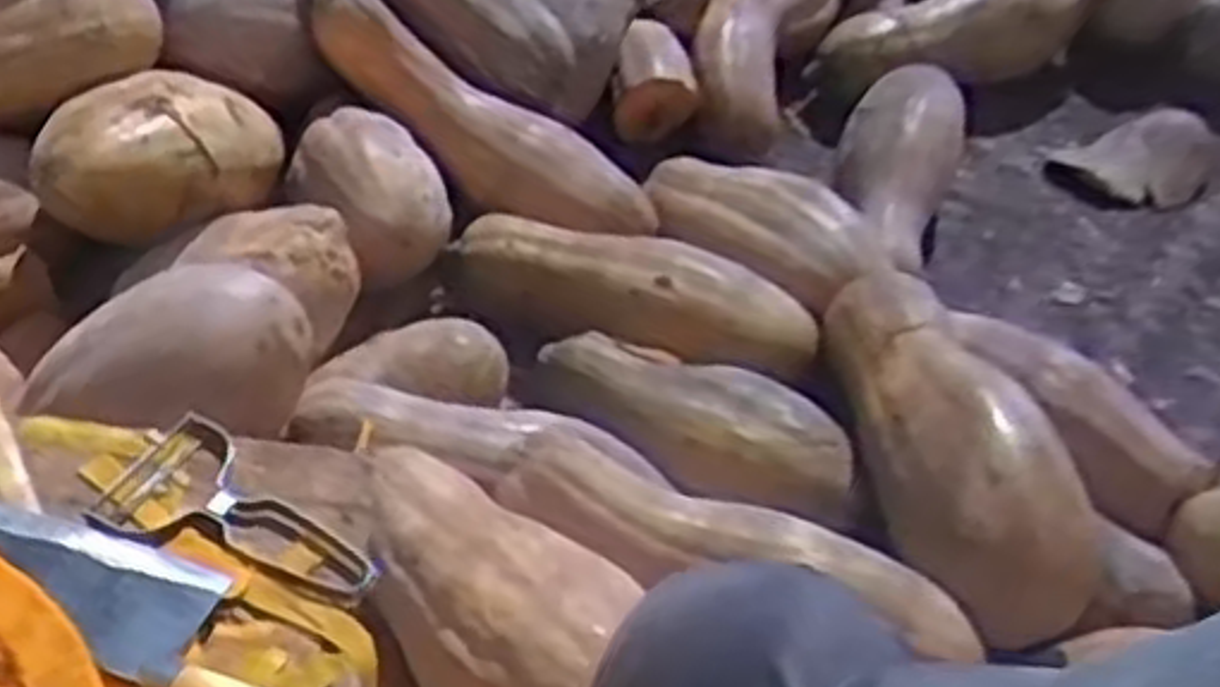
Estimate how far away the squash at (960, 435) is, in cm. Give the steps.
Edge pixels: (870, 273), (1053, 639)
Physical span: about 29.7 cm
Span in the image = sqrt((1053 - 870)^2 + (639 - 273)^2) = 409 px
Focal length: about 1390 px
Distance from the camera = focal length * physical span / span in the image = 1390 * 29.7 / 409 = 100.9 cm
